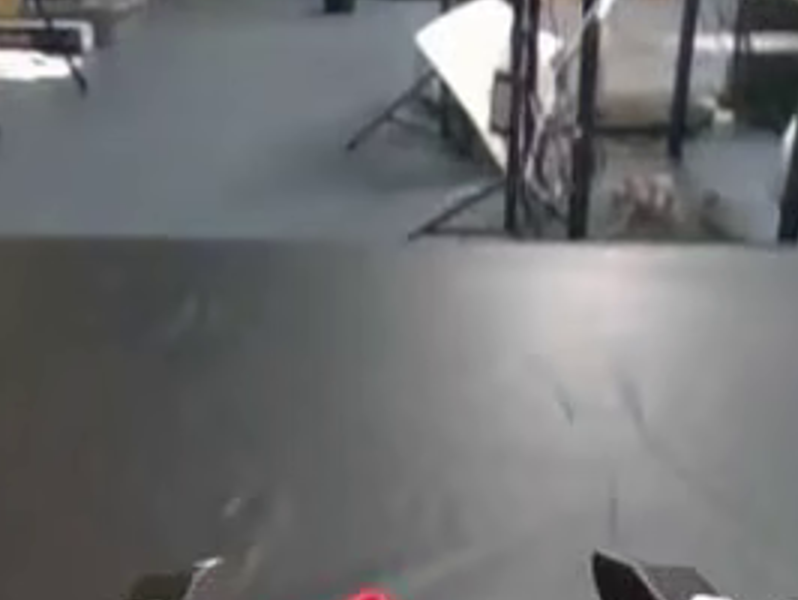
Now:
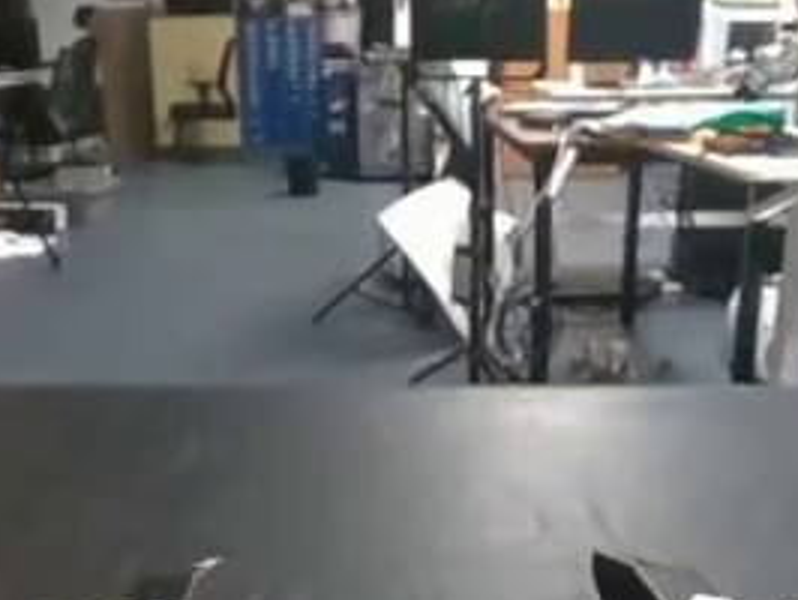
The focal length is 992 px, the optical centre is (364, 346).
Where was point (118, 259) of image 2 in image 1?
[147, 81]
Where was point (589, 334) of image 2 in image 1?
[633, 167]
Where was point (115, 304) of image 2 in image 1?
[144, 129]
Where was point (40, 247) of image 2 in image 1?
[66, 69]
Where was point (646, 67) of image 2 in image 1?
out of view
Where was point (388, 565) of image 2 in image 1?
[392, 458]
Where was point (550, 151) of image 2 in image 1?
out of view
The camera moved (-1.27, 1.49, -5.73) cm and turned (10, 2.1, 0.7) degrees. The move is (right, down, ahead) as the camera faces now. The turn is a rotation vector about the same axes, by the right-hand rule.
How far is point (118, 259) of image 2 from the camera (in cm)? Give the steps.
In image 1: (147, 81)
Lens distortion: small
Without the rotation = (147, 81) rotated by (-10, -2.1, -0.7) degrees = (114, 261)
Parallax in x = 114 - 118 = -4 px, too small to triangulate
Depth: about 459.4 cm
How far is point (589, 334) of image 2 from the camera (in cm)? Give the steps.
In image 1: (633, 167)
Lens distortion: small
Without the rotation = (633, 167) rotated by (-10, -2.1, -0.7) degrees = (589, 340)
Parallax in y = 340 - 334 = 6 px, too small to triangulate
Depth: about 321.0 cm
